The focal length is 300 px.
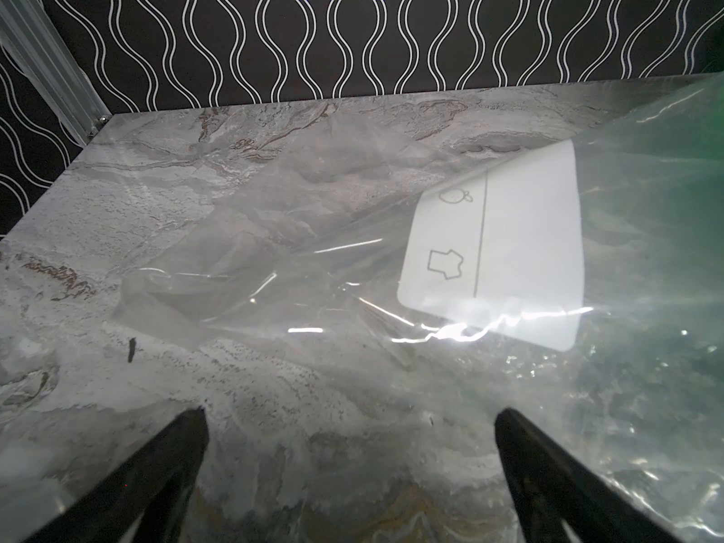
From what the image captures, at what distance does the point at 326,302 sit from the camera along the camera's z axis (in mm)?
191

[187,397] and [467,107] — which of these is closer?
[187,397]

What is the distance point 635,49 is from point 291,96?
1.435 ft

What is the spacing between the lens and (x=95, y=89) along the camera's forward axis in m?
0.363

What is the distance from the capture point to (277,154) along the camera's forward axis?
290mm

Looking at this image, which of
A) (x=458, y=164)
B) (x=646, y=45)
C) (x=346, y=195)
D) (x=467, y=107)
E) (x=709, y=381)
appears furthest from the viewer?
(x=646, y=45)

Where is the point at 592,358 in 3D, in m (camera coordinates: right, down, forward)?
(0.122, 0.043, 0.168)

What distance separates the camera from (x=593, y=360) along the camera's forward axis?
0.548ft

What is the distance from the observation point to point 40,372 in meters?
0.166

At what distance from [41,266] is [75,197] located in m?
0.076

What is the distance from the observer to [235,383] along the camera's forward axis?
0.530ft

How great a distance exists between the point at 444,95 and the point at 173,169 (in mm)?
306

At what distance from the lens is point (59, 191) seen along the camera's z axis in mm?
261

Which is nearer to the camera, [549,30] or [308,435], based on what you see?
[308,435]

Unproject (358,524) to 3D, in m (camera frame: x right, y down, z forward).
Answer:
(-0.002, 0.096, 0.128)

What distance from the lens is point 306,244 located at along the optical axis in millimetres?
220

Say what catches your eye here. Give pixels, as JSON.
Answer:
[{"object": "empty clear zip-top bag", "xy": [441, 282]}]

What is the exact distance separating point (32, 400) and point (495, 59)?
0.506 m
